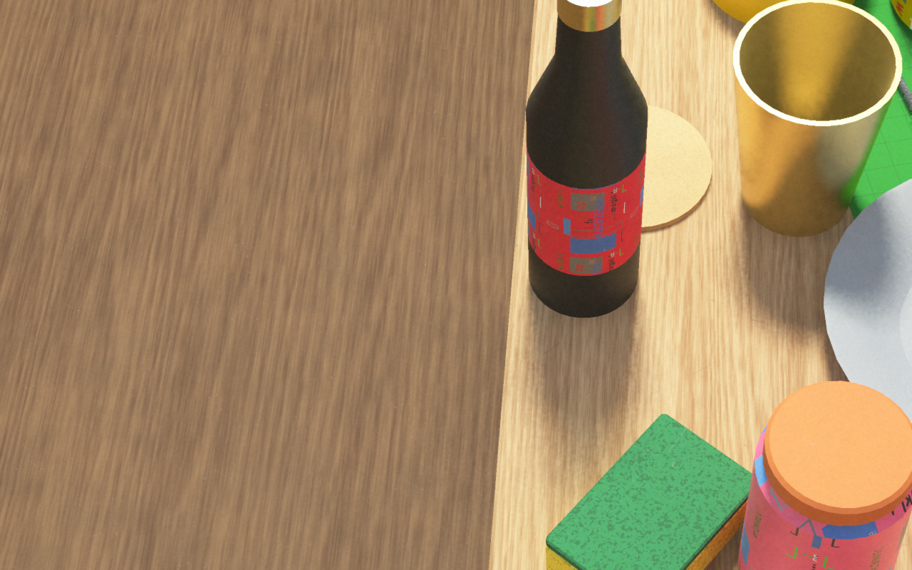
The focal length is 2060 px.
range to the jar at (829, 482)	905 mm
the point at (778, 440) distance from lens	918 mm
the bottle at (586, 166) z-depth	1000 mm
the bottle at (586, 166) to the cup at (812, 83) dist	187 mm
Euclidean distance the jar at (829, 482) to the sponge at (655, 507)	123 mm
